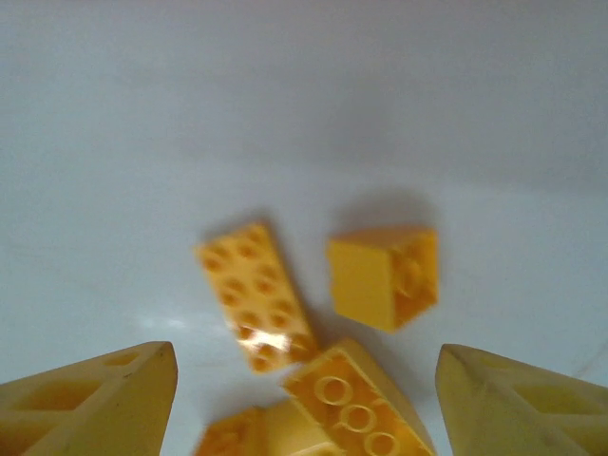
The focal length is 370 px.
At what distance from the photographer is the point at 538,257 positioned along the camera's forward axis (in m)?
0.149

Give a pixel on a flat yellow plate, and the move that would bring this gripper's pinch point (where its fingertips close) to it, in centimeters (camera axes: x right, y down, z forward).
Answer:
(256,294), offset (-2.0, -0.6, 6.2)

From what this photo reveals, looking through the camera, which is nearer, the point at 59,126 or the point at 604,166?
the point at 604,166

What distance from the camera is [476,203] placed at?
14.7 cm

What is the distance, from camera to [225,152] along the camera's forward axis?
0.503 feet

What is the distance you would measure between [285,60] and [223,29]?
2.6 centimetres

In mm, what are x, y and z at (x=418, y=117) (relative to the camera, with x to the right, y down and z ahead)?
(44, -42, 142)

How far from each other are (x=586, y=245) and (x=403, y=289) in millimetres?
78

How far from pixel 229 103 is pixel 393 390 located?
0.138 metres

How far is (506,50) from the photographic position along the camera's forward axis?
0.133 m

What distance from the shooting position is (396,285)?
0.132 m

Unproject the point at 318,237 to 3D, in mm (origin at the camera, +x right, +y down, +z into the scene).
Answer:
(7, 4, 157)

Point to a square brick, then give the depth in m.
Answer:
(385, 275), 0.128 m

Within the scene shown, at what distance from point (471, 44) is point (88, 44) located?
148mm

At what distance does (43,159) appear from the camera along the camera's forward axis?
0.535 ft

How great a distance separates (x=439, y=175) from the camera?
0.146 meters

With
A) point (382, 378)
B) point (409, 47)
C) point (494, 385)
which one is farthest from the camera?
point (382, 378)

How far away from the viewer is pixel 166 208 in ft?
0.532

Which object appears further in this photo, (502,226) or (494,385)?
(502,226)
